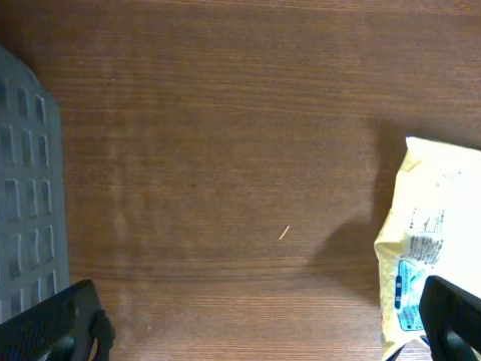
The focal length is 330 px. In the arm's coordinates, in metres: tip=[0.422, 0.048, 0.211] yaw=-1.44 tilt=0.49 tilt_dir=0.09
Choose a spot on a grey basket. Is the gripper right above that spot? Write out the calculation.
Grey basket: pixel (4, 249)
Spot straight below the gripper: (256, 223)
Error right in the picture ≈ -0.170 m
Error up in the picture ≈ -0.011 m
Picture right, in the arm's axes = (cos(yaw), sin(yaw)) = (cos(-1.44), sin(-1.44)) = (0.130, -0.991)
Picture up, in the arm's axes = (-sin(yaw), cos(yaw)) = (0.991, 0.130)
Move = error right × picture right + error up × picture up = -0.170 × (0.130, -0.991) + (-0.011) × (0.991, 0.130) = (-0.033, 0.167) m
Target = tip + move = (0.422, 0.048) + (-0.033, 0.167) = (0.389, 0.215) m
Distance to move = √((-0.033)² + 0.167²) = 0.170 m
Lined up (within 0.02 m)? 0.170 ≥ 0.02, so no
